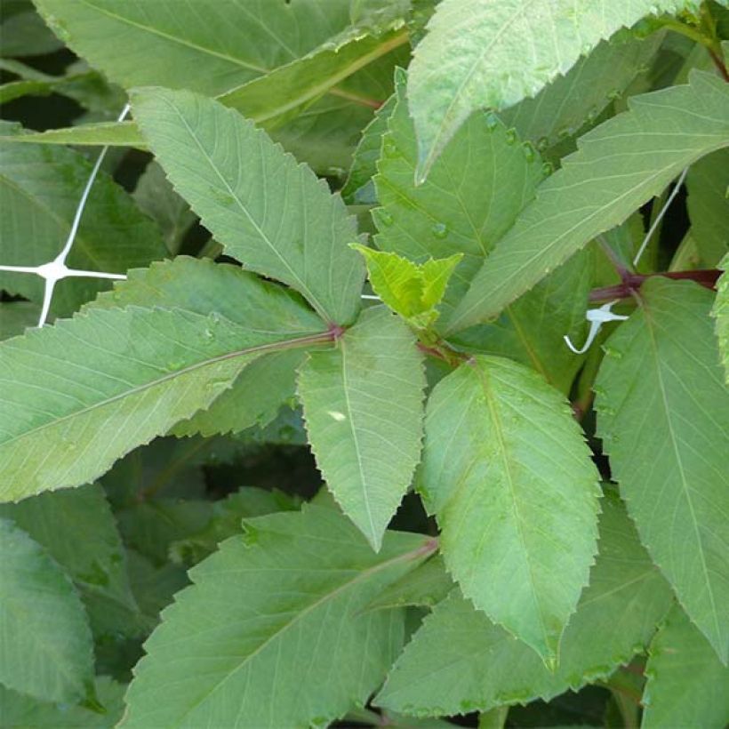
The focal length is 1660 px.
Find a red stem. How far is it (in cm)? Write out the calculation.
Position in the image: (639, 278)
Opposite edges: (589, 292), (720, 272)
Span in pixels = sqrt((720 - 589)**2 + (292 - 272)**2) = 133 px
Real span ~ 4.0 cm
Depth = focal length * real span / span in pixels = 1660 * 4.0 / 133 = 49.9 cm
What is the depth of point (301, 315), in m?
0.484
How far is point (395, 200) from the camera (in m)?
0.469
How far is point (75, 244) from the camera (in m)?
0.594
